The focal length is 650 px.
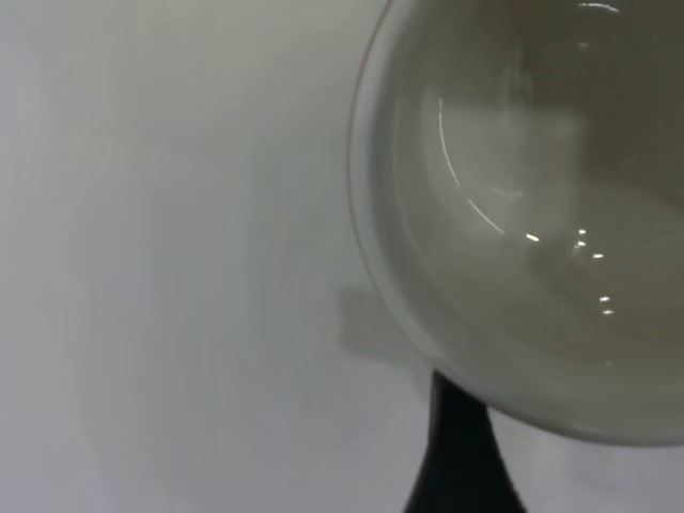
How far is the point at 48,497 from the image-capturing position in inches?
10.77

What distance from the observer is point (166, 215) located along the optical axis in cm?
22.4

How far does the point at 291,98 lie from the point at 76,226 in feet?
0.31

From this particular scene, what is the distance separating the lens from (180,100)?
21.1 cm

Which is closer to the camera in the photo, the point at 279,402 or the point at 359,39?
the point at 359,39

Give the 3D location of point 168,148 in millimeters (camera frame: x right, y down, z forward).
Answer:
(-60, -38, 217)

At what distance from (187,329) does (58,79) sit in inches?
3.74

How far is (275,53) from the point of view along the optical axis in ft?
0.65

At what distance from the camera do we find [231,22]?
0.655 ft

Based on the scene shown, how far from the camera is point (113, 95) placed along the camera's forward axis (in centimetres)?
21.7

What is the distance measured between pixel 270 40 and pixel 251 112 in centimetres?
2.2

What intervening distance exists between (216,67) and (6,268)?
0.379ft

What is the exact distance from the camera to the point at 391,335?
0.21m

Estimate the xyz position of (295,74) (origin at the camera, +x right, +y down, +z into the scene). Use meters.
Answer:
(-0.016, -0.057, 0.198)

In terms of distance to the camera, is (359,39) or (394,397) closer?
(359,39)

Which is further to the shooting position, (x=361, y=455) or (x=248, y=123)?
(x=361, y=455)

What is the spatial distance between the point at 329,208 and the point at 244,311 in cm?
5.0

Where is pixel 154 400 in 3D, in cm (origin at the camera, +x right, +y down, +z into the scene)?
(-7.3, 5.1, 24.8)

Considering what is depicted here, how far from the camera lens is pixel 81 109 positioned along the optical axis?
22.1cm

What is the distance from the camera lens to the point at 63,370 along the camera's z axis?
255 mm

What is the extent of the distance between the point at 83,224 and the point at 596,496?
0.19 meters
